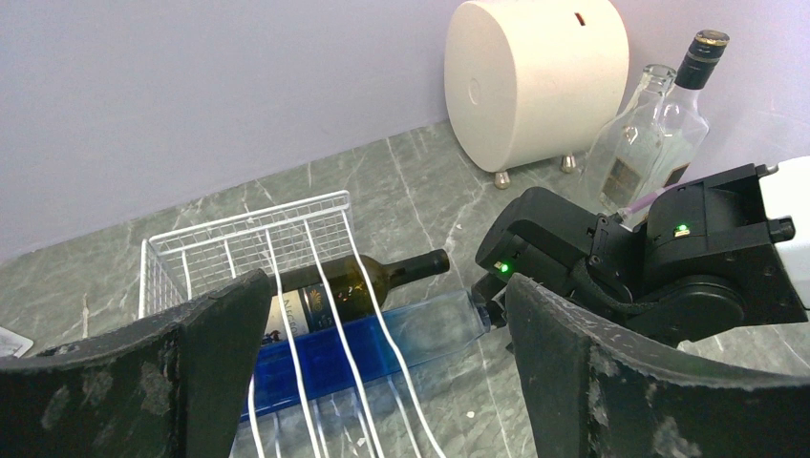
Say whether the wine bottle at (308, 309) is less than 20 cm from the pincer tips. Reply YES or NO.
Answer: NO
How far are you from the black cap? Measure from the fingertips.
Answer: around 42.5 cm
